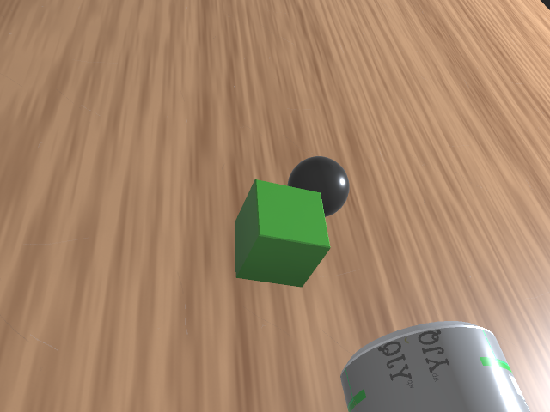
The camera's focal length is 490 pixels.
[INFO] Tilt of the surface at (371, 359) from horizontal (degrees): 70
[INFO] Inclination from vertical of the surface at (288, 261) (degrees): 0
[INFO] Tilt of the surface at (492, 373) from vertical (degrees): 83
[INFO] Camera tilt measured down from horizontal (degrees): 43
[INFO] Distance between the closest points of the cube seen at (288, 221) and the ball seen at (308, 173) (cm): 0.8
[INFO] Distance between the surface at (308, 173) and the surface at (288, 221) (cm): 5.3
